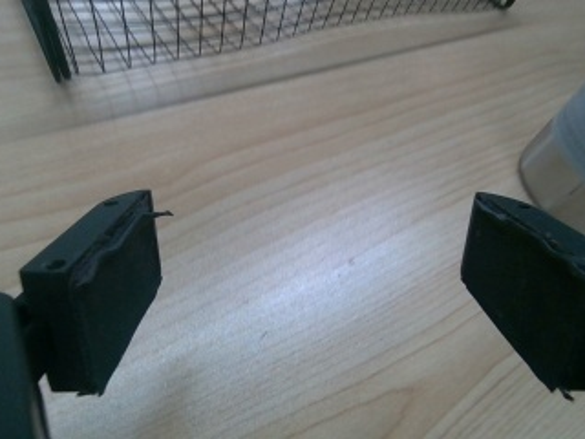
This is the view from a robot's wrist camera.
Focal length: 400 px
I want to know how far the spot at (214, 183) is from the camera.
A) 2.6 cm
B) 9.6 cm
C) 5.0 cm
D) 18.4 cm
D)
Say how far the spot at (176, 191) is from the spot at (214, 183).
1.8 cm
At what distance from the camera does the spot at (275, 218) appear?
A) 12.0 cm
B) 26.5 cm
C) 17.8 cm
C)
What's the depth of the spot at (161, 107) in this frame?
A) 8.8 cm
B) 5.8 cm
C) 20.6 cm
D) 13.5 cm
C)
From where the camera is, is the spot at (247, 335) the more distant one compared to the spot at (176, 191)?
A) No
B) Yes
A)
